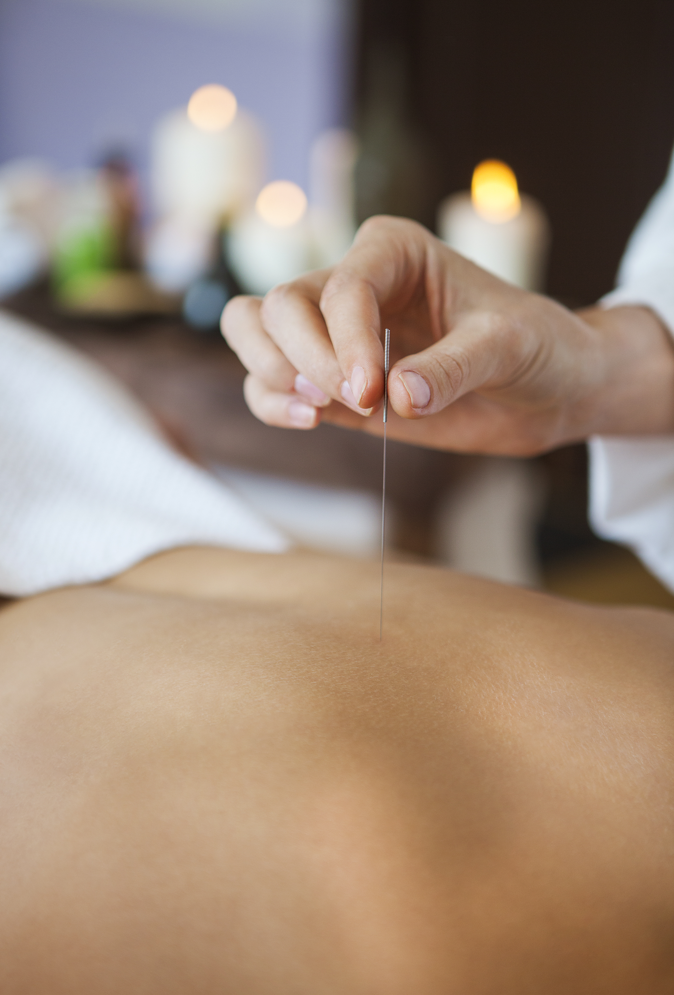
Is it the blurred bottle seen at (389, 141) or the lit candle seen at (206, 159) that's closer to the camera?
The blurred bottle is closer.
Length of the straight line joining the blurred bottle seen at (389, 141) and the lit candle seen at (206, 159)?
About 18.3 centimeters, straight-line.
